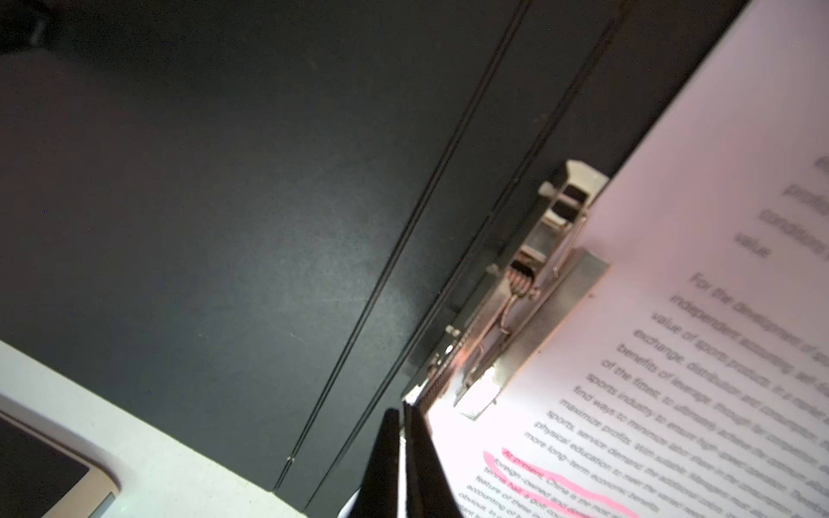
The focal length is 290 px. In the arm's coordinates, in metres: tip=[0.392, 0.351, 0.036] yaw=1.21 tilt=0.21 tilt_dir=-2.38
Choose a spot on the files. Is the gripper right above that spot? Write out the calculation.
Files: pixel (673, 314)
Spot straight below the gripper: (407, 373)
Error right in the image ≈ 0.080 m
Error up in the image ≈ 0.035 m
Image right, in the arm's axes = (cos(yaw), sin(yaw)) = (cos(1.21), sin(1.21)) = (0.353, 0.936)
Image up, in the arm's axes = (-sin(yaw), cos(yaw)) = (-0.936, 0.353)
Move = error right * image right + error up * image up = 0.080 * (0.353, 0.936) + 0.035 * (-0.936, 0.353) = (-0.005, 0.087) m
Target = tip + move = (0.392, 0.351) + (-0.005, 0.087) = (0.387, 0.438) m
Distance to move = sqrt((-0.005)^2 + 0.087^2) = 0.087 m
Lined up (within 0.02 m)? 0.087 >= 0.02, so no
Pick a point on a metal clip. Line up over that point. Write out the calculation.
Metal clip: pixel (529, 305)
Spot straight below the gripper: (407, 373)
Error right in the image ≈ 0.039 m
Error up in the image ≈ 0.035 m
Image right, in the arm's axes = (cos(yaw), sin(yaw)) = (cos(1.21), sin(1.21)) = (0.353, 0.936)
Image up, in the arm's axes = (-sin(yaw), cos(yaw)) = (-0.936, 0.353)
Move = error right * image right + error up * image up = 0.039 * (0.353, 0.936) + 0.035 * (-0.936, 0.353) = (-0.019, 0.049) m
Target = tip + move = (0.392, 0.351) + (-0.019, 0.049) = (0.373, 0.400) m
Distance to move = sqrt((-0.019)^2 + 0.049^2) = 0.053 m
Lined up before the move (within 0.02 m)? 0.053 >= 0.02, so no
